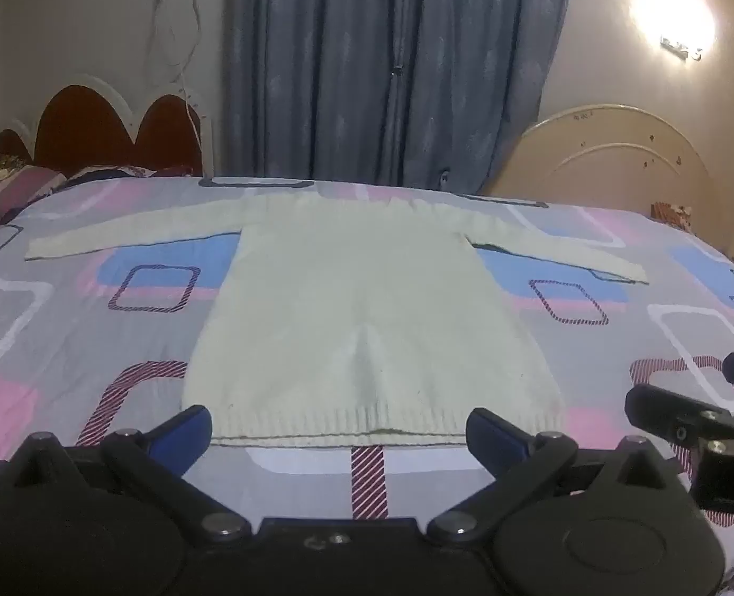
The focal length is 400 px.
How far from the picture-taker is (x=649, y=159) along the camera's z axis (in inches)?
60.24

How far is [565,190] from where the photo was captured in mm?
1648

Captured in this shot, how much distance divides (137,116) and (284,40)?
0.722 m

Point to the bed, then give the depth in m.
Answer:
[33,329], 0.344 m

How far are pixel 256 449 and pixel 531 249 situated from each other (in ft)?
1.776

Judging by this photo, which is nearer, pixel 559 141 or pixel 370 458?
pixel 370 458

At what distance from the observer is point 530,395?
35.4 centimetres

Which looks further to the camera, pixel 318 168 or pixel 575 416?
pixel 318 168

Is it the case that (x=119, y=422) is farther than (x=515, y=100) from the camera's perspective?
No

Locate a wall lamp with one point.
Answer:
(673,17)

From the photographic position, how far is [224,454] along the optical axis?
0.894ft

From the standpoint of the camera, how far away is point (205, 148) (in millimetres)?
1487

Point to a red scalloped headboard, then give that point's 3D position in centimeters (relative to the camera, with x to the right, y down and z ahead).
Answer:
(117,133), at (-109.1, -75.5, 139.1)

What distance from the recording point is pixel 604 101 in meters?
1.408

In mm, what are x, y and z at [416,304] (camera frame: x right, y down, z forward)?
(59, 8, 468)

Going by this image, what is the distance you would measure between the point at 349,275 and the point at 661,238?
0.803 metres

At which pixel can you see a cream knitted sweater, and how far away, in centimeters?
[366,308], 45.2 centimeters

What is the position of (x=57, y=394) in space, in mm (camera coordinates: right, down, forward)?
(-293, 88, 282)

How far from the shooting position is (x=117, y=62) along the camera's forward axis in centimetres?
125.2

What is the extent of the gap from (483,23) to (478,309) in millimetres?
1385

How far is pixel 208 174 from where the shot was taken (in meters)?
1.544
